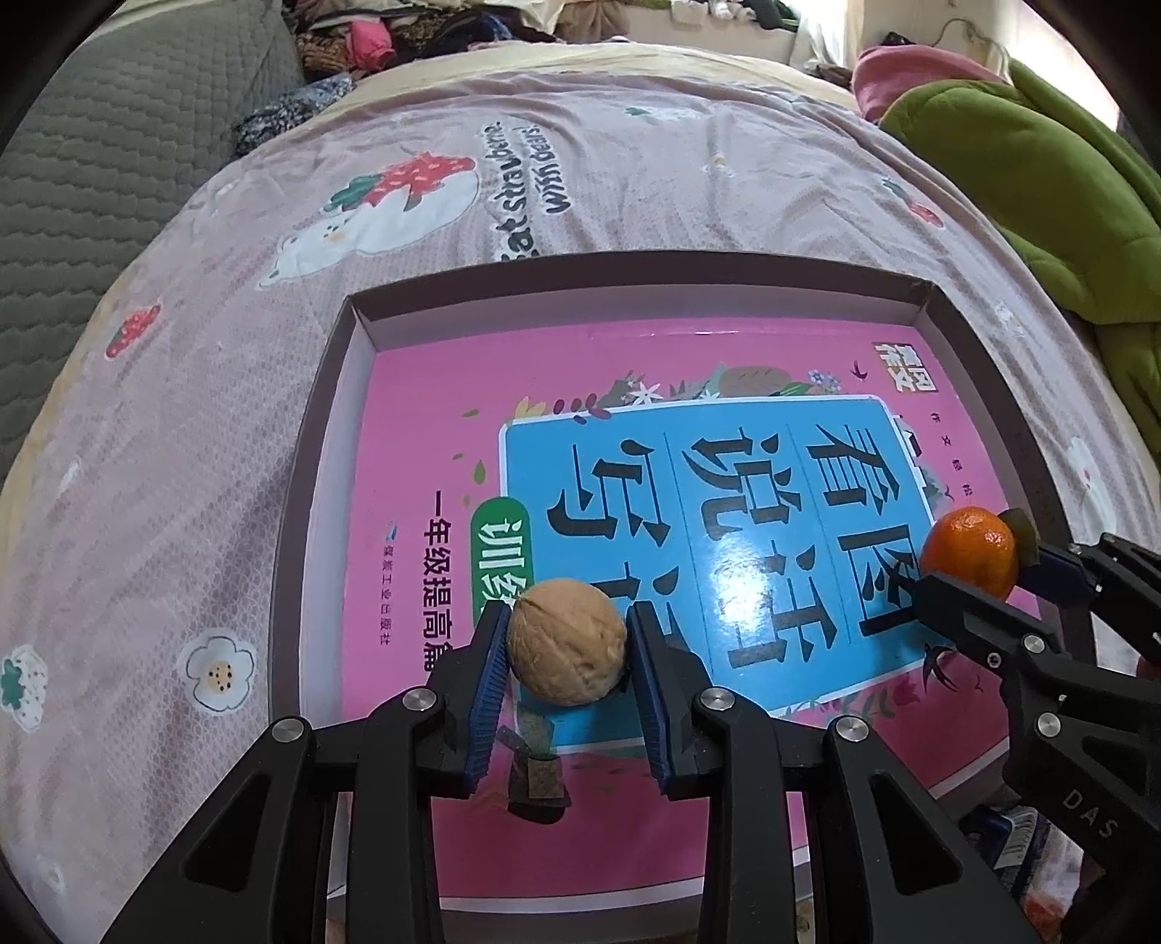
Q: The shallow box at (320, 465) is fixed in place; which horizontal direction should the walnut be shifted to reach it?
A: Left
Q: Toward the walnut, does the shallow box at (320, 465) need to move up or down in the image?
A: Down
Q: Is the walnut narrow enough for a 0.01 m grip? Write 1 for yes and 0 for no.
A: 0
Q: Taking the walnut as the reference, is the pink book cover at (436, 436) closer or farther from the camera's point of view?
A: Farther
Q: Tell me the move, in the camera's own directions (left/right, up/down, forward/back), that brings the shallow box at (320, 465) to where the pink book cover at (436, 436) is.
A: Right 0.036 m, up 0.012 m and forward 0.023 m
